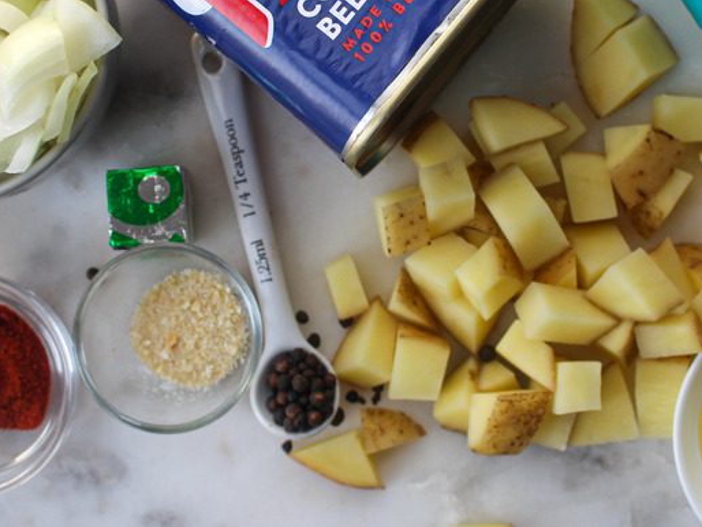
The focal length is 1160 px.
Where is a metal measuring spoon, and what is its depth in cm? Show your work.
Pixel: (254, 227)
Endpoints: (202, 38), (301, 437)
Size in the image = sqrt((301 - 202)^2 + (437 - 38)^2) = 411 px
True size ≈ 11.9 cm
Distance from the camera = focal length * true size / size in the image = 1160 * 11.9 / 411 = 33.6 cm
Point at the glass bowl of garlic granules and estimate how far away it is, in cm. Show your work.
Pixel: (168, 337)
Endpoints: (160, 245), (175, 432)
Size in the image = sqrt((175 - 160)^2 + (432 - 245)^2) = 188 px
True size ≈ 5.4 cm
Distance from the camera = focal length * true size / size in the image = 1160 * 5.4 / 188 = 33.3 cm
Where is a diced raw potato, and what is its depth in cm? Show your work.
Pixel: (562, 316)
Endpoints: (514, 303), (612, 328)
Size in the image = sqrt((612 - 514)^2 + (328 - 303)^2) = 101 px
True size ≈ 2.9 cm
Distance from the camera = focal length * true size / size in the image = 1160 * 2.9 / 101 = 33.3 cm
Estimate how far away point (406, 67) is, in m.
0.272
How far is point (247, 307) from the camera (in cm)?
33.1
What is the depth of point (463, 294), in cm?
33.3
